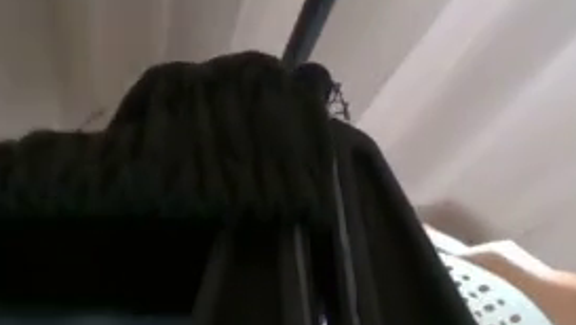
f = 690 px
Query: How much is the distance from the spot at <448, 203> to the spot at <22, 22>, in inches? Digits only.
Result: 32.7
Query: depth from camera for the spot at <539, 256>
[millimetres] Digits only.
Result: 1481
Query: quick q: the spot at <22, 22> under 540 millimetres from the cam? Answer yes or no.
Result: no
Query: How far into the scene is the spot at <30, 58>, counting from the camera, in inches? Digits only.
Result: 39.9
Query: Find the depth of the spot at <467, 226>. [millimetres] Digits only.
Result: 1409
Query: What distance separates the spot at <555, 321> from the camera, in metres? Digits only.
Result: 1.505
